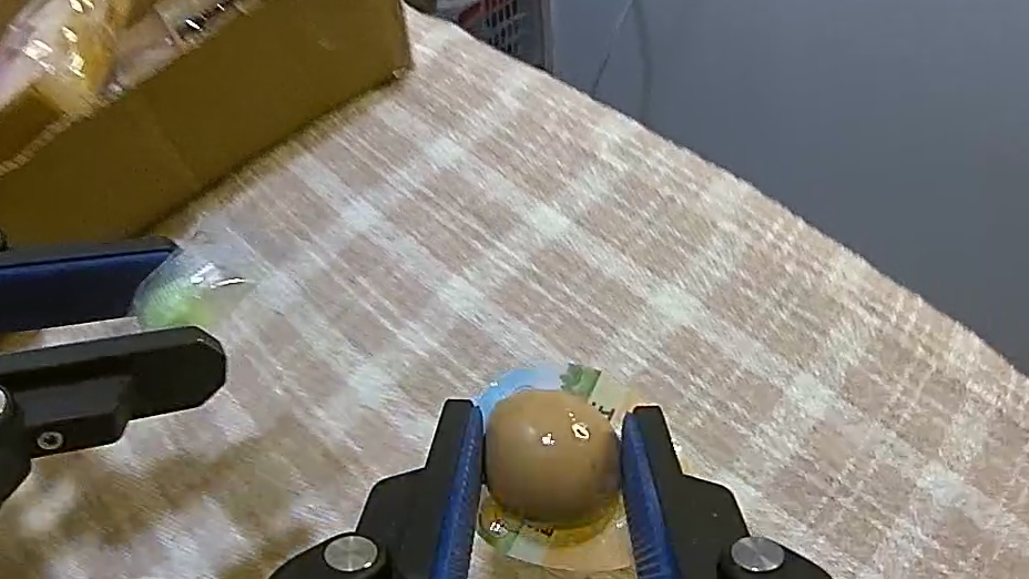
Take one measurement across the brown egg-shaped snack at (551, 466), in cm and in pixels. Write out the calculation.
Physical span ~ 2.5 cm
Opposite edges: (551, 390), (551, 525)
Span in pixels = 525 - 390 = 135 px
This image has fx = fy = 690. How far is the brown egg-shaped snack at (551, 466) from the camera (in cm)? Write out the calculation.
Distance from the camera = focal length * physical span / span in pixels = 690 * 2.5 / 135 = 12.8 cm
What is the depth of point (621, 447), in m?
0.120
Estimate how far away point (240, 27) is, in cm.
19.9
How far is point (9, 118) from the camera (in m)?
0.196
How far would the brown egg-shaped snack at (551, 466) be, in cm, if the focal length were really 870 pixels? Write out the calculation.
Distance from the camera = focal length * physical span / span in pixels = 870 * 2.5 / 135 = 16.1 cm
